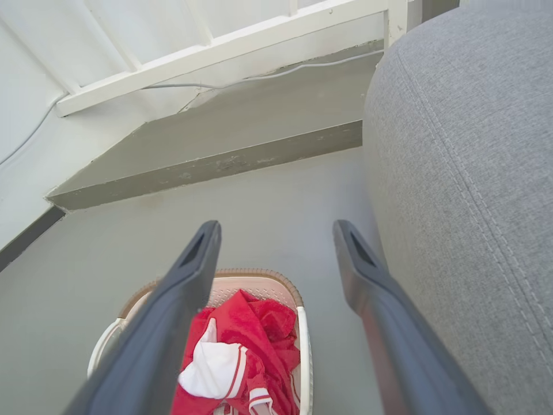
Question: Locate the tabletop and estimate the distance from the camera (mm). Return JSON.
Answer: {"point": null, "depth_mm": null}

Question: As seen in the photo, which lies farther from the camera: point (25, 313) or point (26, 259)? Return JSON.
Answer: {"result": "point (26, 259)"}

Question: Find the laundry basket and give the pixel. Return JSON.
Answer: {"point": [266, 282]}

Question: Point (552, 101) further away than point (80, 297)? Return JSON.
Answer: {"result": false}

